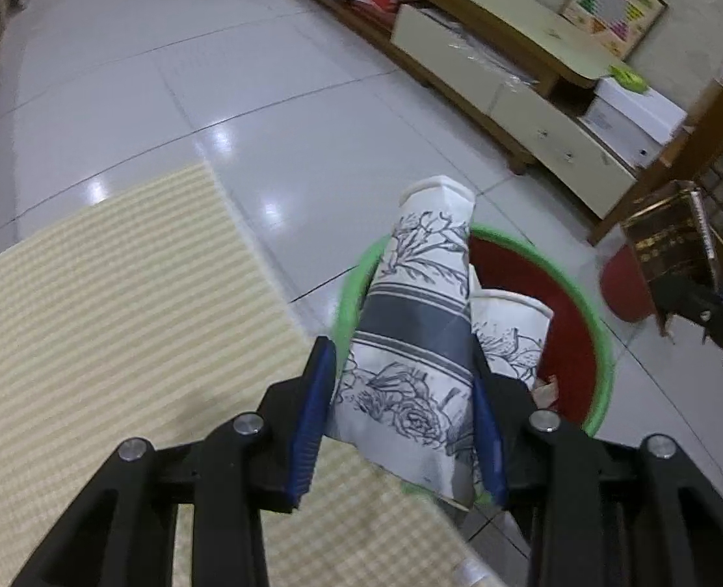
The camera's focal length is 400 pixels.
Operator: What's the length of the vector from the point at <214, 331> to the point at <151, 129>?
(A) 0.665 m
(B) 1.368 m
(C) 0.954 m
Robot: C
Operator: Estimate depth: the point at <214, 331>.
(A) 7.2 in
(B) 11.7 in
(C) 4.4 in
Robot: B
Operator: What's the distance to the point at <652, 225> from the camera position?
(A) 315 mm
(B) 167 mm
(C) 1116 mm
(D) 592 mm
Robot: B
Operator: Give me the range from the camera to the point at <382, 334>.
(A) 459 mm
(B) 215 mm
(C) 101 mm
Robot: C
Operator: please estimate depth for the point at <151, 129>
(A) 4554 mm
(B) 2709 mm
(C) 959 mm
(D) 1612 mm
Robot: C
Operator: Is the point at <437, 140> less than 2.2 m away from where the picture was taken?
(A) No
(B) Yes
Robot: B
